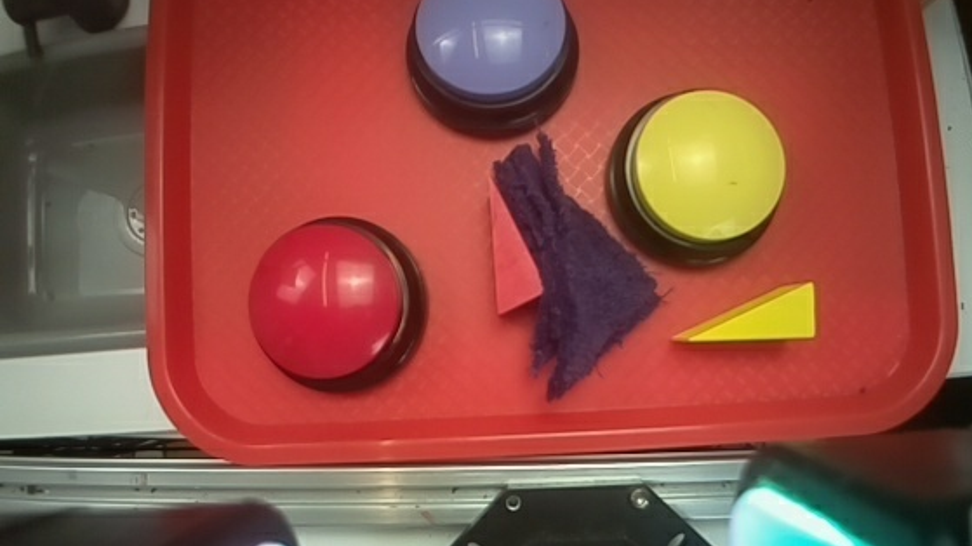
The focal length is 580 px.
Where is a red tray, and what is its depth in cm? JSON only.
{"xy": [261, 115], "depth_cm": 28.9}
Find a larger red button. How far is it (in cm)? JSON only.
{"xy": [331, 296], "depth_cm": 25.1}
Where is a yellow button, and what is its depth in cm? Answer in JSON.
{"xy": [706, 167], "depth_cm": 25.7}
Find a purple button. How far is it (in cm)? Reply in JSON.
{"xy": [492, 32], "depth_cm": 25.9}
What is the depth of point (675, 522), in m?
0.263
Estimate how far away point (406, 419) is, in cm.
28.4
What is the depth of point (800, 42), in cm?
30.0
